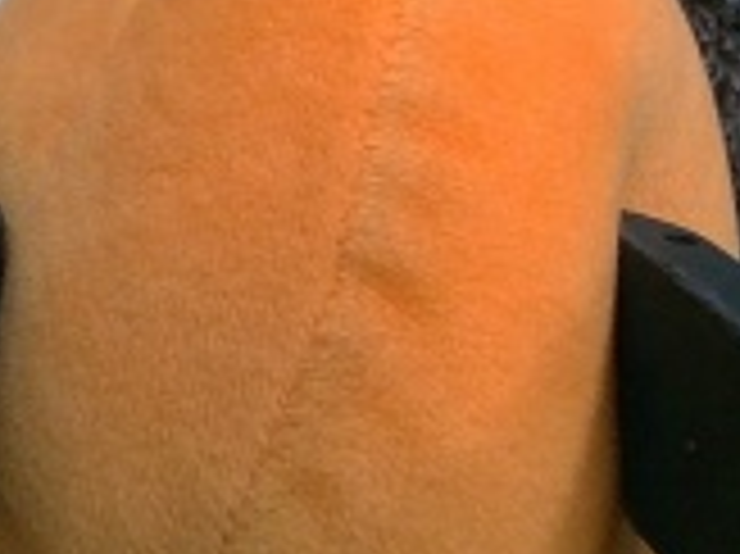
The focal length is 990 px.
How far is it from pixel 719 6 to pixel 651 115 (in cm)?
6.5

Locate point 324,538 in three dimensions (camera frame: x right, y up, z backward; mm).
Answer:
(-4, -20, -77)

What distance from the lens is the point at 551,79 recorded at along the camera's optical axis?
8.8 centimetres

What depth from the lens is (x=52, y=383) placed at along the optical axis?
0.08m

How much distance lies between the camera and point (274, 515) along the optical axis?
7.6 cm

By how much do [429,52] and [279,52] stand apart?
13mm

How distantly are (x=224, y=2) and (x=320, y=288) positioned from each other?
0.03 metres

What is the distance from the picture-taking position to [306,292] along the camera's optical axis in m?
0.08

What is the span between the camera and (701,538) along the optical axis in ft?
0.27

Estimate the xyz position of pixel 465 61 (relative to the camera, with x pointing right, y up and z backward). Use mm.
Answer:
(8, 18, -84)

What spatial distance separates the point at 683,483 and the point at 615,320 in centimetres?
1.5

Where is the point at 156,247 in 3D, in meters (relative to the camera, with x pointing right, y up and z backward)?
(-0.018, 0.002, -0.080)

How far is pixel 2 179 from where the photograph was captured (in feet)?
0.30

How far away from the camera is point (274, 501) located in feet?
0.25

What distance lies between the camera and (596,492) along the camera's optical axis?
8.8 centimetres

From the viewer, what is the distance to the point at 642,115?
9.9cm
